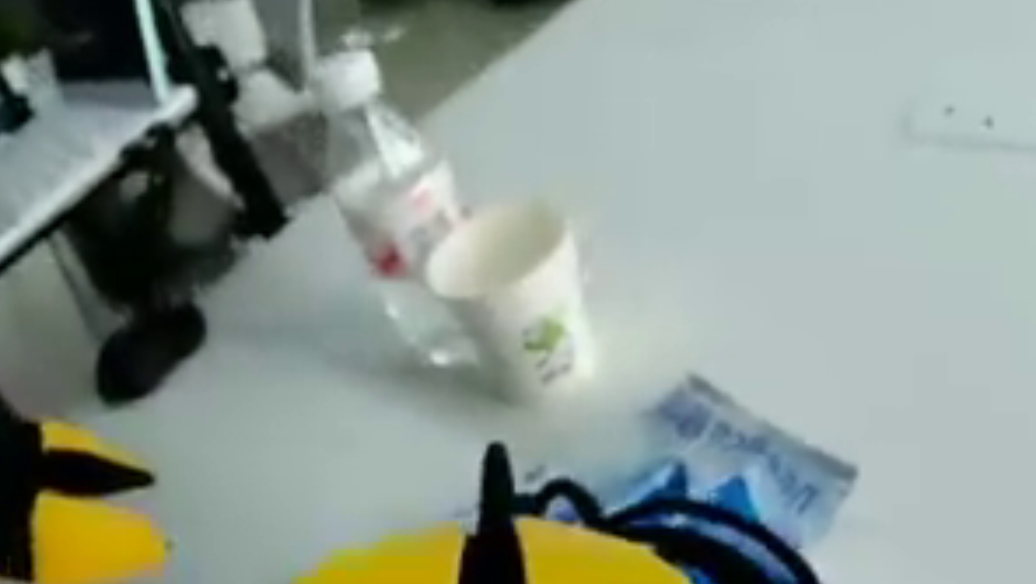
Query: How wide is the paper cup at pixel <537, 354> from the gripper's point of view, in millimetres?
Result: Probably around 61mm.
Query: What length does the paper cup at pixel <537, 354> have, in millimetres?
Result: Roughly 96mm.
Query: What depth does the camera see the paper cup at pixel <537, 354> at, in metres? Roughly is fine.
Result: Roughly 0.34m from the viewpoint.
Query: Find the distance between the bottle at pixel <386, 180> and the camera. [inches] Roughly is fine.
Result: Estimated at 14in.
